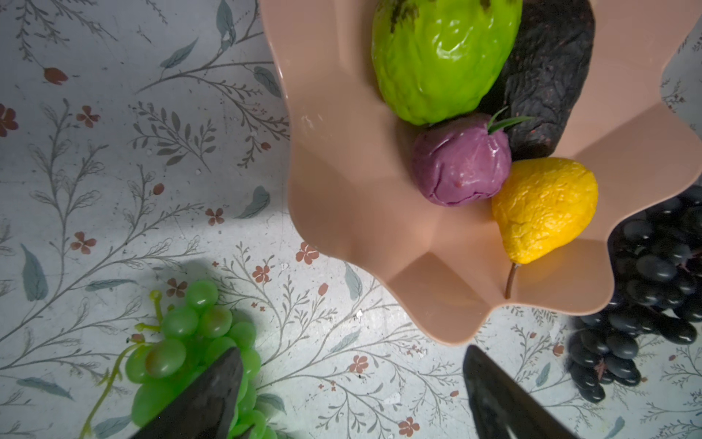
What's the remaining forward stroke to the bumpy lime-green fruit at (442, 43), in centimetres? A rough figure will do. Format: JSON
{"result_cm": 7}

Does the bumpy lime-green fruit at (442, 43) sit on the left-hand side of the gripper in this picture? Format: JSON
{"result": false}

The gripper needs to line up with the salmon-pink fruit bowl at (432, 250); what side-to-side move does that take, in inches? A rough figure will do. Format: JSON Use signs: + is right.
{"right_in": 2}

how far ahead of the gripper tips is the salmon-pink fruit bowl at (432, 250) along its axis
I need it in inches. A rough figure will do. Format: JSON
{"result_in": 3}

